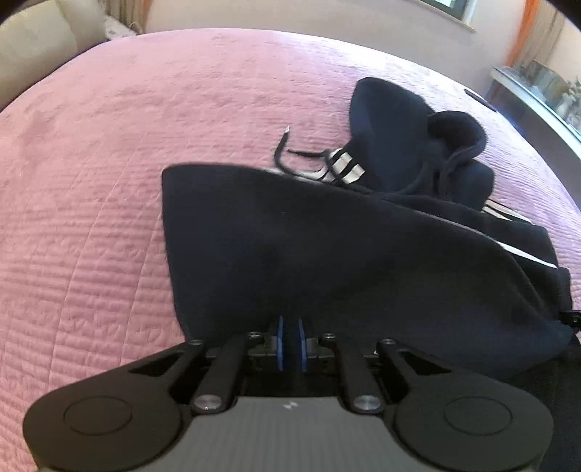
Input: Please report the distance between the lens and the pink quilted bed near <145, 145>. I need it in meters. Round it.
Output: Around 0.27 metres.
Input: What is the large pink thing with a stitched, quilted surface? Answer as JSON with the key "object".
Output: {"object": "quilted bedspread"}
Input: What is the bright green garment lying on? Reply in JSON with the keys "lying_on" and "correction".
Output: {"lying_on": "a bed", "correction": "The garment is dark navy or black, not bright green."}
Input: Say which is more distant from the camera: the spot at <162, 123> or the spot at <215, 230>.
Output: The spot at <162, 123>.
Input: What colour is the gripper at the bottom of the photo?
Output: Black and dark grey
